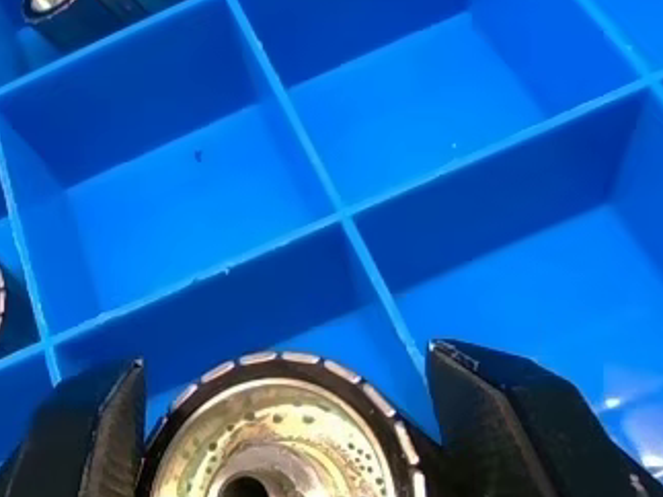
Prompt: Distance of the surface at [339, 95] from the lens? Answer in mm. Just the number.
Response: 182

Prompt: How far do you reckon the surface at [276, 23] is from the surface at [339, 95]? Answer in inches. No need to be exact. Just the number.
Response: 1

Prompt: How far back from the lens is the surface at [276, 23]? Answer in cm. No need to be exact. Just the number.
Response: 17

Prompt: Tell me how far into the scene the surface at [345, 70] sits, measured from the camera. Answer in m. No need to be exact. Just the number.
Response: 0.18

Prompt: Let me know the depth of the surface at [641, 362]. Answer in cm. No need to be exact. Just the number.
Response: 15

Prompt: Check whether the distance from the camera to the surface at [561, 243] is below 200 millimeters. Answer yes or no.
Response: yes

